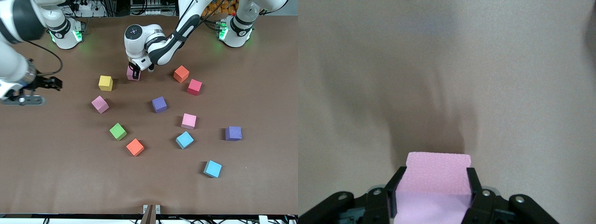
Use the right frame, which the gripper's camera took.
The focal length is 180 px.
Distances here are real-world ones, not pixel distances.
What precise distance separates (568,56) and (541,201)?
0.15 metres

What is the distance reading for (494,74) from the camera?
173 mm

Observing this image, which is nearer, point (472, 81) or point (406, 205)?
point (406, 205)

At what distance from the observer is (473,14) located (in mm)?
164

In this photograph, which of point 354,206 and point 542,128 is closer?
point 354,206

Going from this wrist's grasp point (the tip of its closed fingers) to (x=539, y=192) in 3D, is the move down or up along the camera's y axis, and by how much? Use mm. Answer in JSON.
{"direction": "down", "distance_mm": 23}

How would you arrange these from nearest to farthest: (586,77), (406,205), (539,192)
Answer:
(406,205) < (586,77) < (539,192)

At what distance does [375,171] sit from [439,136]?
0.08 metres

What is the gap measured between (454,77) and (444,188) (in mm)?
100

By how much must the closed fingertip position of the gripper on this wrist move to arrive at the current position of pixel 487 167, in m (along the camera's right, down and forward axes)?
(0.052, -0.006, 0.027)

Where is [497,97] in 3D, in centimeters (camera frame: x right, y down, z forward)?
(4.8, -1.6, 17.7)

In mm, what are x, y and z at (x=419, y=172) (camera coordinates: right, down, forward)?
(-23, 46, 141)

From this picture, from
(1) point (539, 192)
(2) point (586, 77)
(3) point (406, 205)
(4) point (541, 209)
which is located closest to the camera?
(4) point (541, 209)

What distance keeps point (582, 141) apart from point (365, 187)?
23.8 cm

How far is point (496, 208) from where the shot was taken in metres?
0.10

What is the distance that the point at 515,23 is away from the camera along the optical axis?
0.16 metres

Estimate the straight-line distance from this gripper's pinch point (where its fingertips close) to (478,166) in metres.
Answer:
0.05

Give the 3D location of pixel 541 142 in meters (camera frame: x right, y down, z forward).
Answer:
(0.094, 0.029, 0.183)

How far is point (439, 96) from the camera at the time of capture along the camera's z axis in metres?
0.18

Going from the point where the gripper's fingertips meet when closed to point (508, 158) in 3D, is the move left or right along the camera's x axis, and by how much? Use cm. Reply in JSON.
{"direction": "right", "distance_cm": 7.3}

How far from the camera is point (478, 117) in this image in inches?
7.15

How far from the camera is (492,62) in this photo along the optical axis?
17.1cm

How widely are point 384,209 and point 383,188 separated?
0.03 m

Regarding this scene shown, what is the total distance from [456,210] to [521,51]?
14.6 cm

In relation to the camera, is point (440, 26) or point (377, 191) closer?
point (377, 191)

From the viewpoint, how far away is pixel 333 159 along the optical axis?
0.20 m

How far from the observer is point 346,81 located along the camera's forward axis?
0.18 meters
